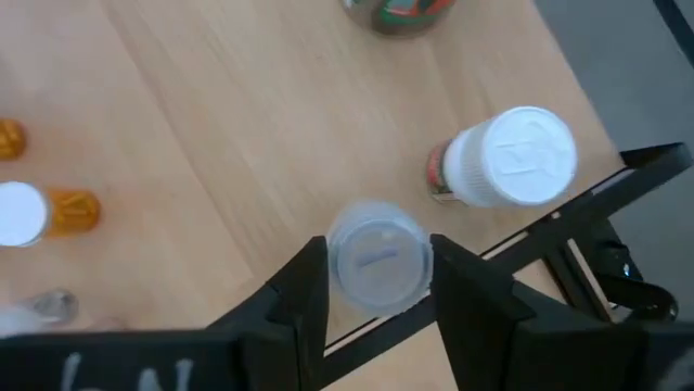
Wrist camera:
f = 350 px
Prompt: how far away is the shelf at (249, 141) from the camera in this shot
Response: 32.8 centimetres.

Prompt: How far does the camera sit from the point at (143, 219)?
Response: 32.0 centimetres.

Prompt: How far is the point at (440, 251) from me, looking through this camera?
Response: 9.3 centimetres.

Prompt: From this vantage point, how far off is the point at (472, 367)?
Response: 7.5 centimetres.

